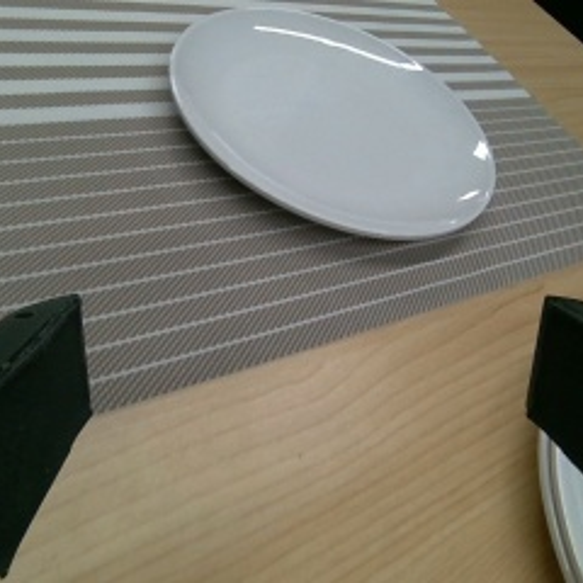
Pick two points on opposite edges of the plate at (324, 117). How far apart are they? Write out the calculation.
Real size: about 19.6 cm
Opposite edges: (175, 45), (486, 200)
Size in the image = sqrt((486 - 175)^2 + (200 - 45)^2) = 347 px
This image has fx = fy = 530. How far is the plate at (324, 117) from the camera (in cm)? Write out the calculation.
Depth = focal length * real size / size in the image = 530 * 19.6 / 347 = 29.9 cm
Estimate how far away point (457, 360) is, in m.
0.246
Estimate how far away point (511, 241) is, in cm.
31.3
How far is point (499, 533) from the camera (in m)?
0.202
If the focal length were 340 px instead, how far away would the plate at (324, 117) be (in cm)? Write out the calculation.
Depth = focal length * real size / size in the image = 340 * 19.6 / 347 = 19.2 cm
